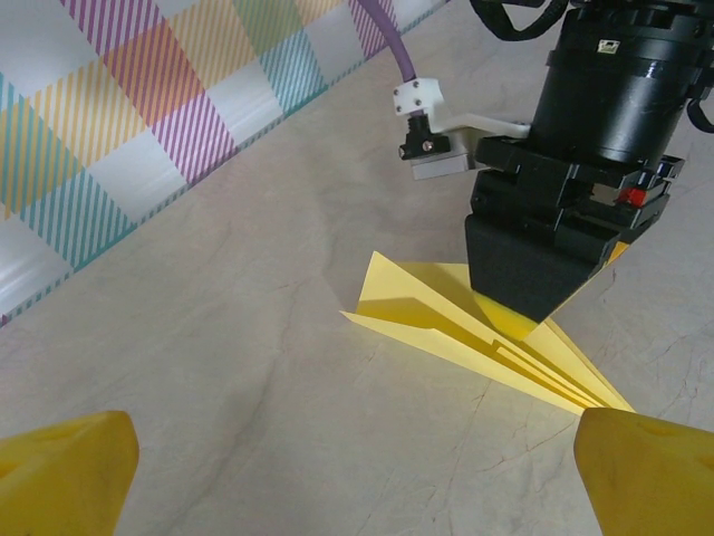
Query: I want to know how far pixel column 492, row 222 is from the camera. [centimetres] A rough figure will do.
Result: About 20 centimetres
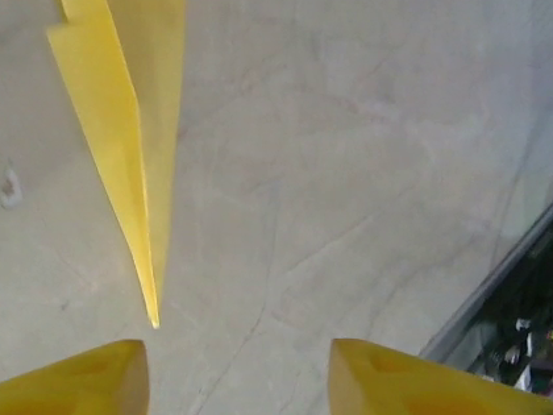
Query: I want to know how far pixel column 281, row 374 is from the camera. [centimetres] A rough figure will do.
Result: About 21 centimetres
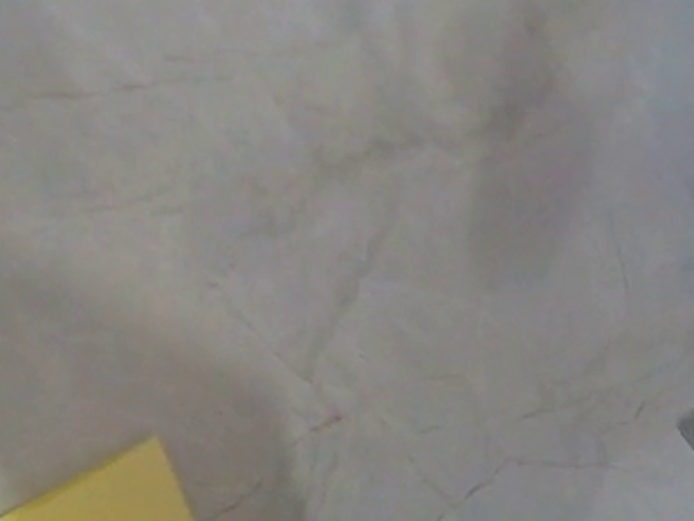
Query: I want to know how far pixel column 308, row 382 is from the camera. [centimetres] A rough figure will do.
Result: About 27 centimetres
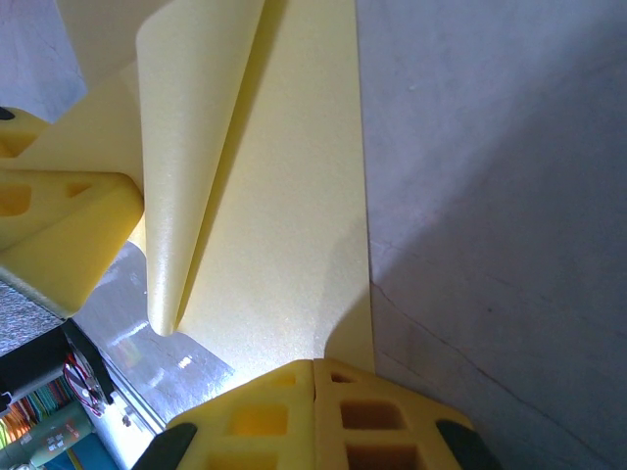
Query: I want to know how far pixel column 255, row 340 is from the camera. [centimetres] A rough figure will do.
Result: About 11 centimetres
